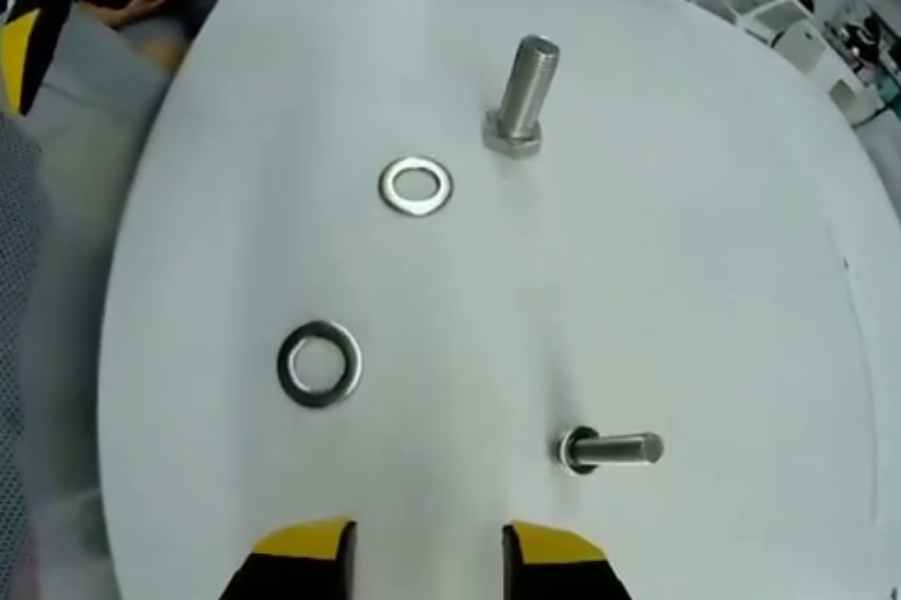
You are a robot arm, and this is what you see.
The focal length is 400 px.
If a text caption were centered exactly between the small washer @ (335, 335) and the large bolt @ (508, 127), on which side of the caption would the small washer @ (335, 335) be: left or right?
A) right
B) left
B
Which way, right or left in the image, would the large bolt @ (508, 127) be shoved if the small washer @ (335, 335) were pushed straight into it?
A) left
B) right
B
